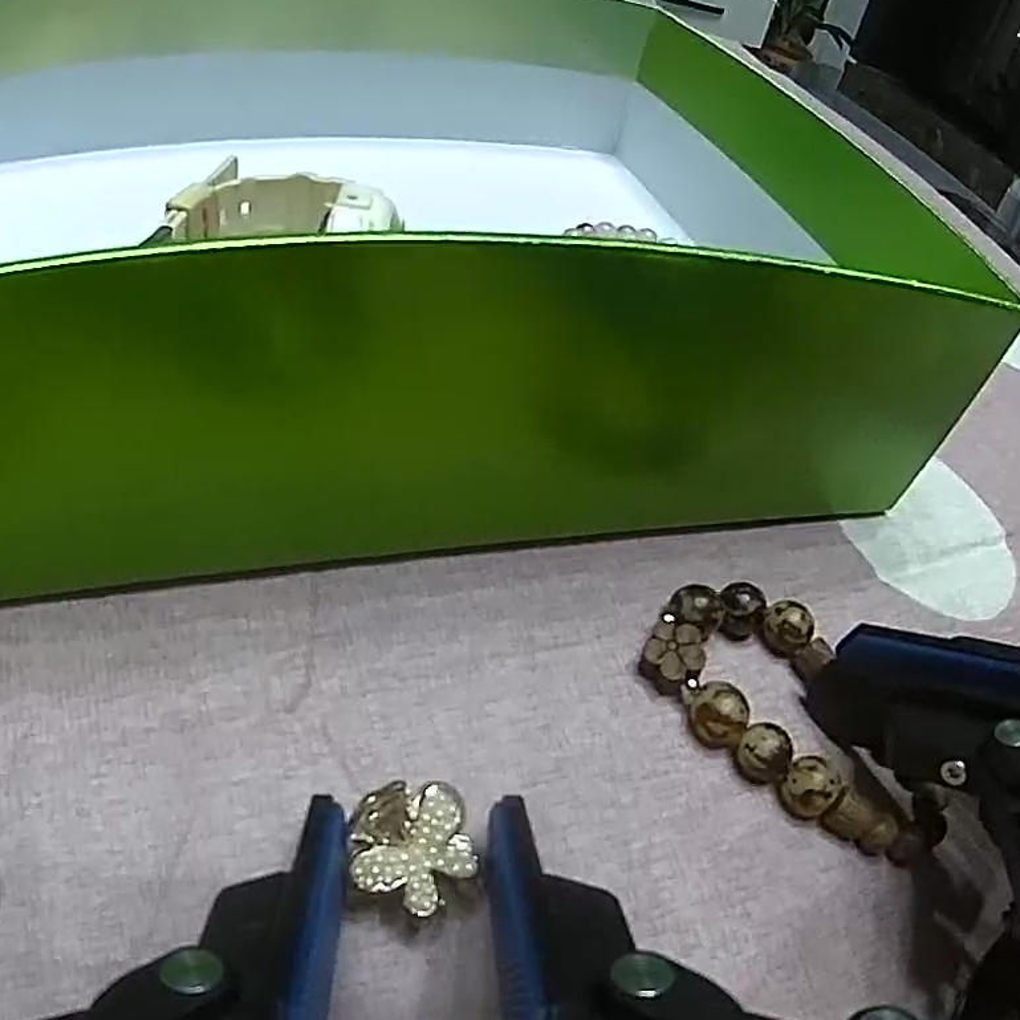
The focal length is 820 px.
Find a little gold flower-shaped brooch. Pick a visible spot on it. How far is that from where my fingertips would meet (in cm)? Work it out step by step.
Where the fingertips would meet: at (410, 823), depth ≈ 13.1 cm
Little gold flower-shaped brooch: at (409, 838), depth ≈ 12.4 cm
Ahead = object depth − fingertip depth = 12.4 − 13.1 = -0.7 cm
Right of the fingertips ≈ 0.0 cm
Down from the fingertips ≈ 0.1 cm
Distance = √(ahead² + right² + down²) = √((-0.7)² + 0.0² + 0.1²) = 0.7 cm
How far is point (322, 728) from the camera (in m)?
0.140
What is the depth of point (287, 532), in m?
0.147
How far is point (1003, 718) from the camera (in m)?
0.117
